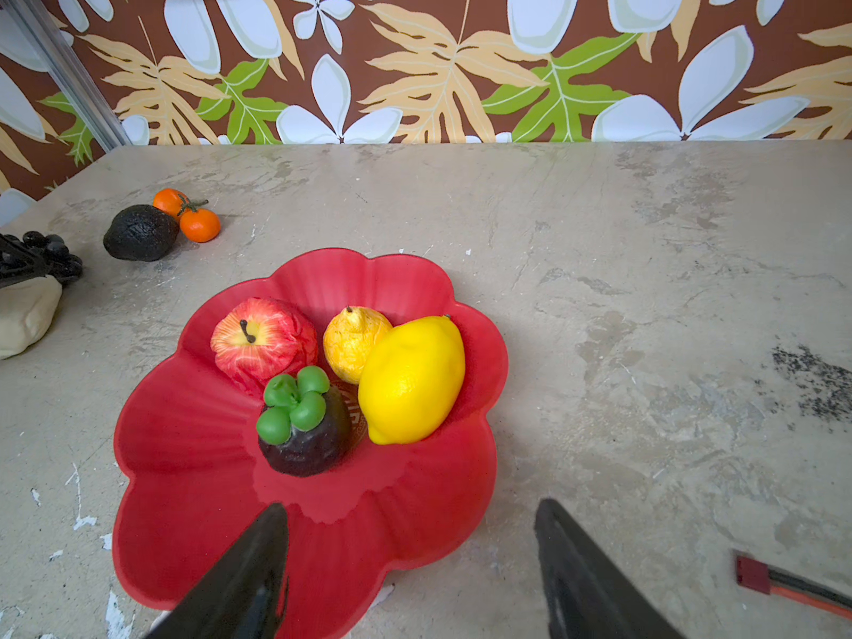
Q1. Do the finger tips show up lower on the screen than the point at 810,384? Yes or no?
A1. Yes.

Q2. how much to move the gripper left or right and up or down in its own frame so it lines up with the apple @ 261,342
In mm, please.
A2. 98 mm to the left and 36 mm down.

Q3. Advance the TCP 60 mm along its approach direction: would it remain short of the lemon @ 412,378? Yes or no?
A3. Yes.

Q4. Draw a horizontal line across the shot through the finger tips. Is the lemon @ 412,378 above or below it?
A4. Above.

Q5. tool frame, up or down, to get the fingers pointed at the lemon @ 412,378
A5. Down.

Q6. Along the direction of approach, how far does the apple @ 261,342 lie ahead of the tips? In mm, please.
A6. 151 mm.

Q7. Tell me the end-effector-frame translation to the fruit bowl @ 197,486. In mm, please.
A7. 134 mm to the left, 106 mm down and 100 mm forward.

